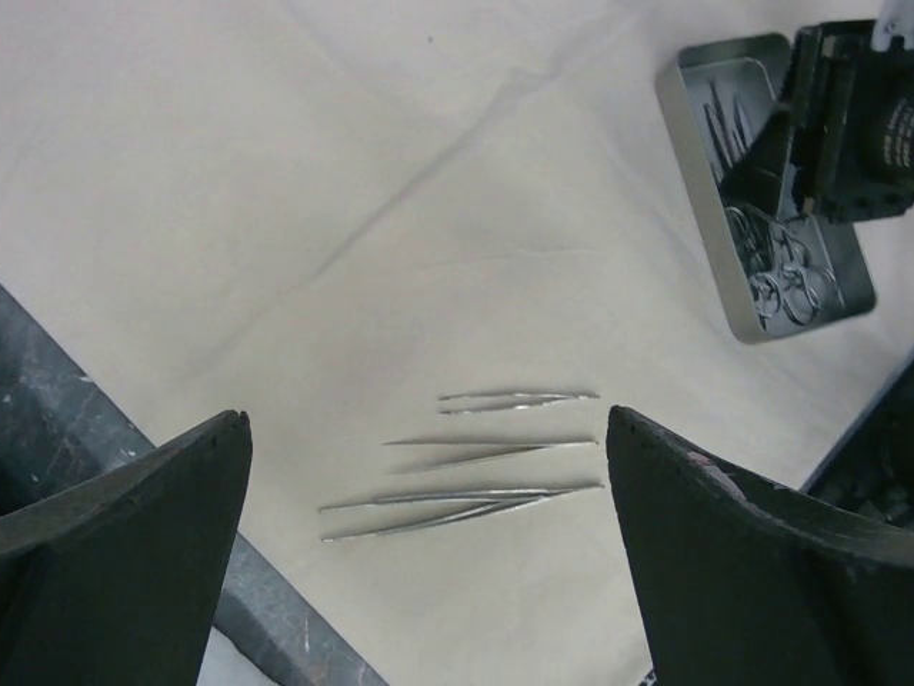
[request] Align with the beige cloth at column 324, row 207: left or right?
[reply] left
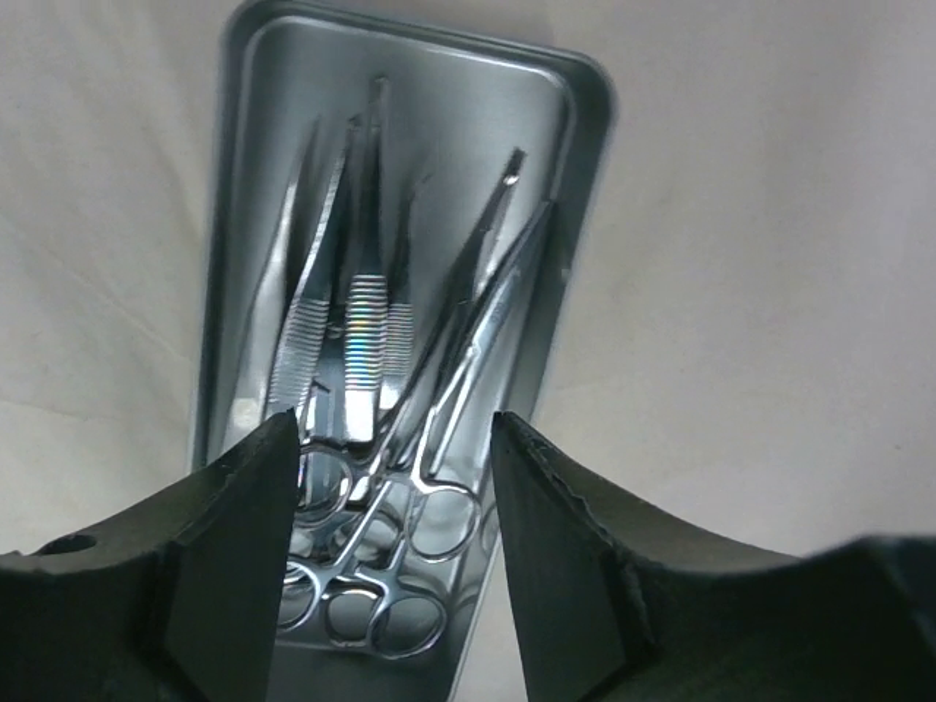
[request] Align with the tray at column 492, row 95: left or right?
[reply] right
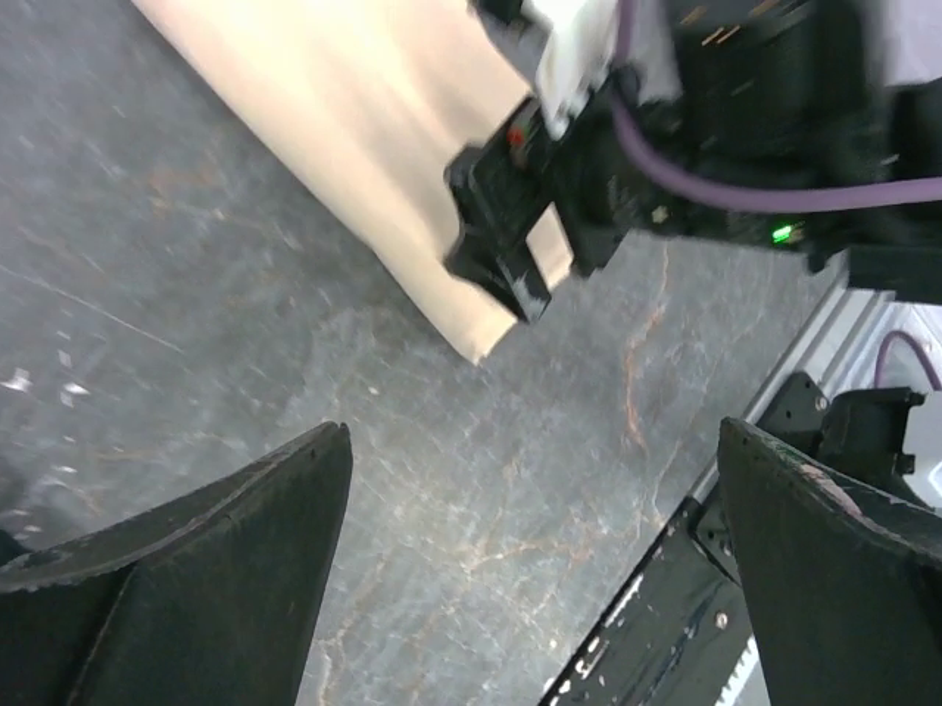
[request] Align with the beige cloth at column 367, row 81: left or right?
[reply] left
